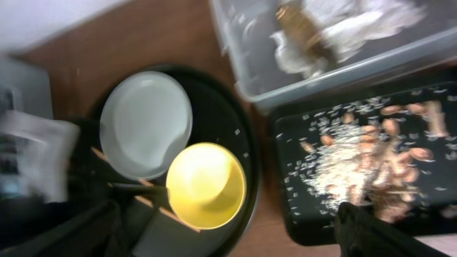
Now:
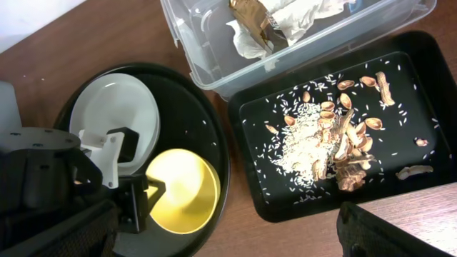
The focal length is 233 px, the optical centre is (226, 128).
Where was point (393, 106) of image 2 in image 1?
[442, 137]
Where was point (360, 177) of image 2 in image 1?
[400, 209]
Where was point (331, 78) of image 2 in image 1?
[375, 101]
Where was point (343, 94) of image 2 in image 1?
[385, 120]
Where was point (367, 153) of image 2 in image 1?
[410, 184]
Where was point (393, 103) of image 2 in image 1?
[443, 134]
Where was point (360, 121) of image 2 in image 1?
[403, 149]
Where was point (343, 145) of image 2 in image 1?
[382, 173]
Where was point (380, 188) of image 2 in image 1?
[422, 224]
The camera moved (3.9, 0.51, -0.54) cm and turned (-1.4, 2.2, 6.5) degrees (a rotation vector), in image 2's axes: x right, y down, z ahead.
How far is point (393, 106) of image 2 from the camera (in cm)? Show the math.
Same point in image 1: (442, 137)
Lens distortion: small
With the camera's turn undone = (442, 137) rotated by (1.4, -2.2, -6.5) degrees = (425, 108)
Shift in x = 425 - 393 = 32 px
Pixels from centre = 425 - 226 = 199 px
Depth = (focal length * move right - pixels from centre * move ahead) / shift = (233 * 3.9 - 199 * (-0.54)) / 32 = (908.7 - (-107.46)) / 32 = 1016.16 / 32 = 31.8 cm
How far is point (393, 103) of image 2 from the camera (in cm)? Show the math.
Same point in image 1: (443, 134)
Lens distortion: small
With the camera's turn undone = (443, 134) rotated by (1.4, -2.2, -6.5) degrees = (426, 105)
Shift in x = 426 - 393 = 33 px
Pixels from centre = 426 - 226 = 200 px
Depth = (focal length * move right - pixels from centre * move ahead) / shift = (233 * 3.9 - 200 * (-0.54)) / 33 = (908.7 - (-108)) / 33 = 1016.7 / 33 = 30.8 cm
